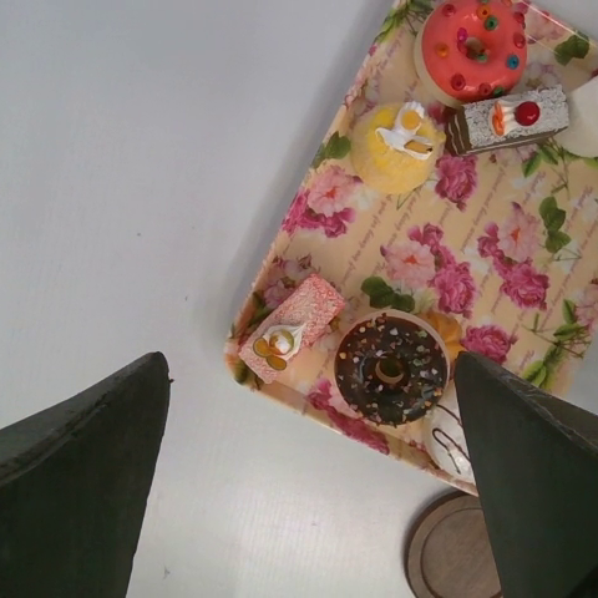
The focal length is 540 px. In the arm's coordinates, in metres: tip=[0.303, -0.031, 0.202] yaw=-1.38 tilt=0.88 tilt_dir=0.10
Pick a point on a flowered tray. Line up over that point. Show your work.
Flowered tray: pixel (492, 252)
Going straight down, the gripper lands at: (284, 332)
Gap right in the image ≈ 0.139 m
Gap up in the image ≈ 0.049 m
Image right, in the arm's axes = (cos(yaw), sin(yaw)) = (cos(-1.38), sin(-1.38)) = (0.190, -0.982)
Image up, in the arm's axes = (-sin(yaw), cos(yaw)) = (0.982, 0.190)
Move = gap right × image right + gap up × image up = 0.139 × (0.190, -0.982) + 0.049 × (0.982, 0.190) = (0.075, -0.127) m
Goal = tip + move = (0.303, -0.031) + (0.075, -0.127) = (0.378, -0.158) m
Distance to move = √(0.075² + (-0.127)²) = 0.147 m
Lined up before moving (within 0.02 m)? 0.147 ≥ 0.02, so no
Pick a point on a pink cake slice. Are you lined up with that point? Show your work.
Pink cake slice: pixel (313, 305)
Going straight down, the gripper lands at: (284, 332)
Gap right in the image ≈ 0.018 m
Gap up in the image ≈ 0.014 m
Image right, in the arm's axes = (cos(yaw), sin(yaw)) = (cos(-1.38), sin(-1.38)) = (0.190, -0.982)
Image up, in the arm's axes = (-sin(yaw), cos(yaw)) = (0.982, 0.190)
Move = gap right × image right + gap up × image up = 0.018 × (0.190, -0.982) + 0.014 × (0.982, 0.190) = (0.017, -0.015) m
Goal = tip + move = (0.303, -0.031) + (0.017, -0.015) = (0.320, -0.046) m
Distance to move = √(0.017² + (-0.015)²) = 0.023 m
Lined up (within 0.02 m)? 0.023 ≥ 0.02, so no
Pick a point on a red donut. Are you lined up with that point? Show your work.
Red donut: pixel (471, 46)
Going straight down, the gripper lands at: (284, 332)
Gap right in the image ≈ 0.112 m
Gap up in the image ≈ 0.168 m
Image right, in the arm's axes = (cos(yaw), sin(yaw)) = (cos(-1.38), sin(-1.38)) = (0.190, -0.982)
Image up, in the arm's axes = (-sin(yaw), cos(yaw)) = (0.982, 0.190)
Move = gap right × image right + gap up × image up = 0.112 × (0.190, -0.982) + 0.168 × (0.982, 0.190) = (0.186, -0.078) m
Goal = tip + move = (0.303, -0.031) + (0.186, -0.078) = (0.489, -0.109) m
Distance to move = √(0.186² + (-0.078)²) = 0.202 m
Lined up (within 0.02 m)? 0.202 ≥ 0.02, so no
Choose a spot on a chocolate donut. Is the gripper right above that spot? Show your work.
Chocolate donut: pixel (390, 361)
Going straight down, the gripper lands at: (284, 332)
Gap right in the image ≈ 0.062 m
Gap up in the image ≈ -0.018 m
Image right, in the arm's axes = (cos(yaw), sin(yaw)) = (cos(-1.38), sin(-1.38)) = (0.190, -0.982)
Image up, in the arm's axes = (-sin(yaw), cos(yaw)) = (0.982, 0.190)
Move = gap right × image right + gap up × image up = 0.062 × (0.190, -0.982) + (-0.018) × (0.982, 0.190) = (-0.006, -0.064) m
Goal = tip + move = (0.303, -0.031) + (-0.006, -0.064) = (0.297, -0.095) m
Distance to move = √((-0.006)² + (-0.064)²) = 0.064 m
Lined up (within 0.02 m)? 0.064 ≥ 0.02, so no
